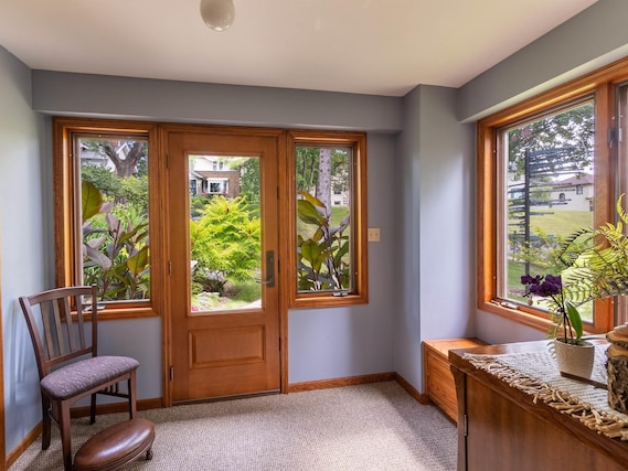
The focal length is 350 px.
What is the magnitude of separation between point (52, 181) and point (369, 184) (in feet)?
7.76

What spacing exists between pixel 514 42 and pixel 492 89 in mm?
343

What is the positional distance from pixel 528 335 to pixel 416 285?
78cm

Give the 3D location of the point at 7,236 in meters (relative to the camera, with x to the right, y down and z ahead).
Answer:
(-1.78, 0.01, 2.01)

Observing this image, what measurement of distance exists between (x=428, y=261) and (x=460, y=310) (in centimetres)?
48

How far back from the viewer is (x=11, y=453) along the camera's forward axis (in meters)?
2.00

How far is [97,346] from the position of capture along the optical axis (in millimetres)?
2502

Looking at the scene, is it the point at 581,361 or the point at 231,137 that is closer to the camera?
the point at 581,361

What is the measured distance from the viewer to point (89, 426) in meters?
2.37

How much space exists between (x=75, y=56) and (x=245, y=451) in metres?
2.61

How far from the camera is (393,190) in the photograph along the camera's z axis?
9.95 feet

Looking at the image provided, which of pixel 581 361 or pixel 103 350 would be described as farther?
pixel 103 350

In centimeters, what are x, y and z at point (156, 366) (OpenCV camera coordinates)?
(-119, 99, 262)

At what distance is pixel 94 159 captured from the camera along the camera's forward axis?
2575mm

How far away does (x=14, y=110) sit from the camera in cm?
209

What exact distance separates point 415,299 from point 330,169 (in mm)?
1269

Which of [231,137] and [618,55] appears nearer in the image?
[618,55]

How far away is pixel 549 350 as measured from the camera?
53.8 inches

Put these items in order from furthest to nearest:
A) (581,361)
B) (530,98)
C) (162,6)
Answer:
(530,98), (162,6), (581,361)

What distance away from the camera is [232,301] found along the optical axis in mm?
2809

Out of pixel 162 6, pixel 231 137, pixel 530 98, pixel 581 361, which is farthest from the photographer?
pixel 231 137

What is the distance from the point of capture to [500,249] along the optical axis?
265cm

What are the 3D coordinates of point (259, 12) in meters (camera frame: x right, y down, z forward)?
(-0.26, -1.09, 1.71)
